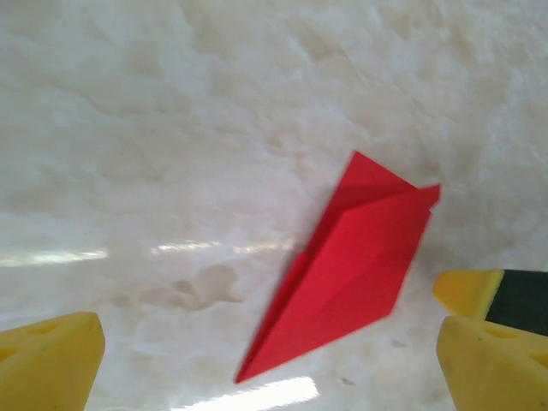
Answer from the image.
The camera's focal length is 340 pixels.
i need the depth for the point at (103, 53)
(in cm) 20.2 cm
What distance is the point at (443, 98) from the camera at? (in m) 0.307 m
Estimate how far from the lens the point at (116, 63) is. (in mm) 205 mm
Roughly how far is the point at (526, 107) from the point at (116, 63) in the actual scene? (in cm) 39.4 cm
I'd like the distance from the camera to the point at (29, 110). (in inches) 7.3 in
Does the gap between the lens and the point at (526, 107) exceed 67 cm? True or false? false
